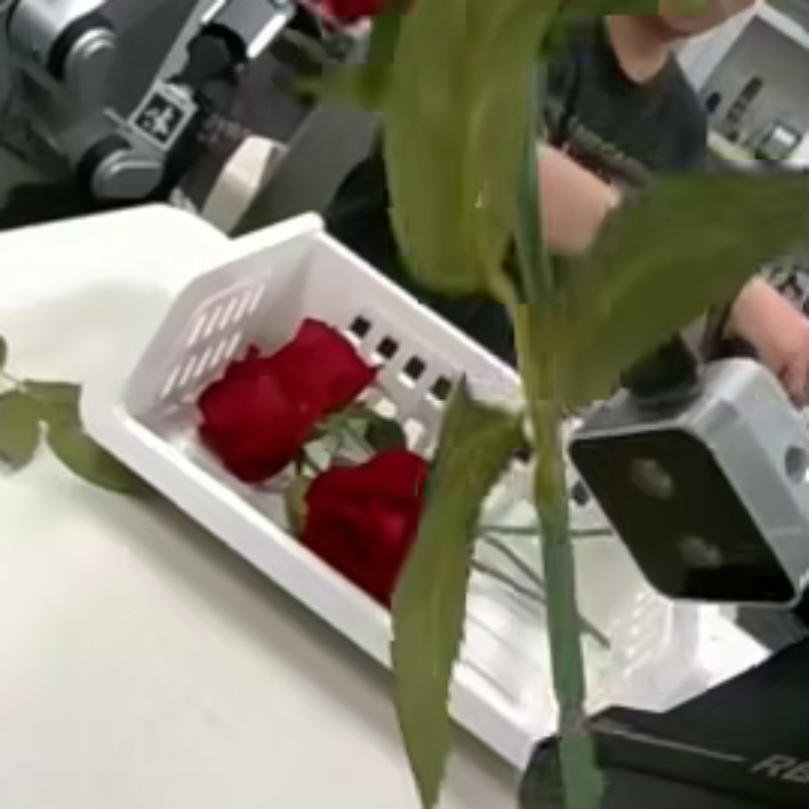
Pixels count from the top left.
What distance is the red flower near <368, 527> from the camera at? Close to 64.4 centimetres.
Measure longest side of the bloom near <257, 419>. That's around 11.1 centimetres.
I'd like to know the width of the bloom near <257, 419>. I'd put it at 5.9 centimetres.
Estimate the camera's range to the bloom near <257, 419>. About 70.9 centimetres.
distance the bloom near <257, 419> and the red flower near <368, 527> 10.6 centimetres or so.
